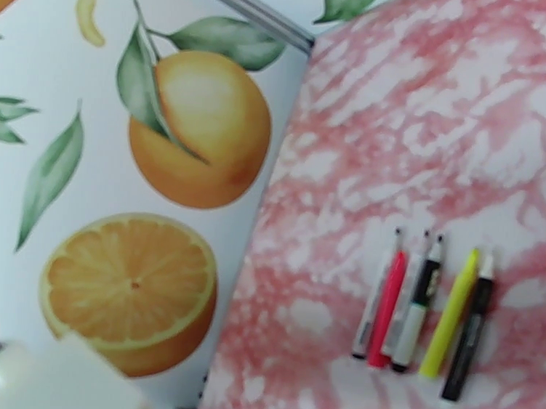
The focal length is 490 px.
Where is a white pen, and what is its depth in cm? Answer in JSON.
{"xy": [361, 341], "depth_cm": 46.2}
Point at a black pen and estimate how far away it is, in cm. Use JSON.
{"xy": [465, 354], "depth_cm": 36.3}
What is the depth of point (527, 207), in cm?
38.2
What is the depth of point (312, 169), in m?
0.69
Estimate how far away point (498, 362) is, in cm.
34.7
